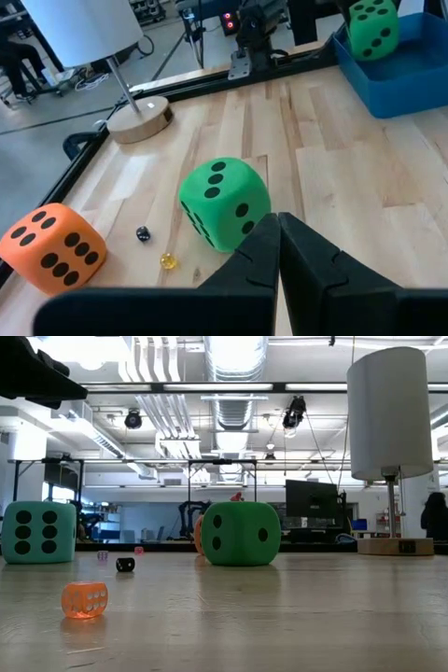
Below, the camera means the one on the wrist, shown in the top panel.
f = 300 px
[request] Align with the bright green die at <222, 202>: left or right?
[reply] Easy: left.
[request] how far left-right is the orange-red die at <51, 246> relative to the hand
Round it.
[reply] Something like 0.23m left.
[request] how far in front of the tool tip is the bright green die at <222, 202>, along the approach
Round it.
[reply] Something like 0.18m.
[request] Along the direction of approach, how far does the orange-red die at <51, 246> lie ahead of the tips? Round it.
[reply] Roughly 0.18m ahead of the tips.
